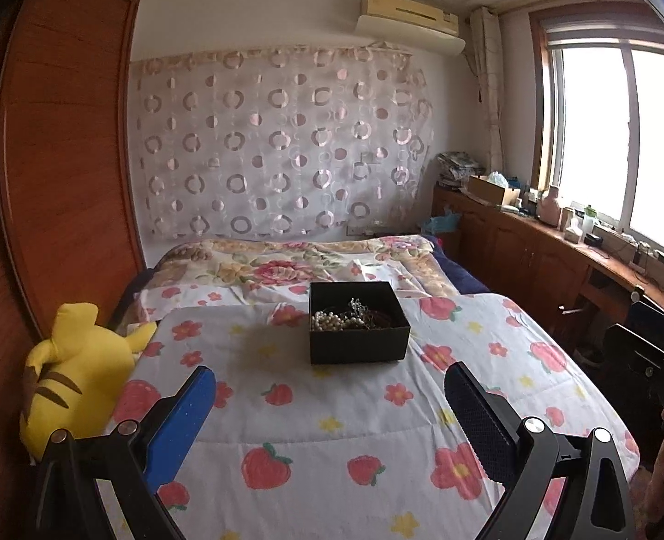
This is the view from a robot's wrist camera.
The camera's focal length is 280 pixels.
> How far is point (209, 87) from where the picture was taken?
1.594 metres
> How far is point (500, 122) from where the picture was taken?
1.738 metres
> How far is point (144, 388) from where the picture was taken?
0.288 metres
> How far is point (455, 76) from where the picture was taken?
1.855 metres
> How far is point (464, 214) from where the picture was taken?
1.892 metres
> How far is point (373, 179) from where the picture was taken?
2.127 metres
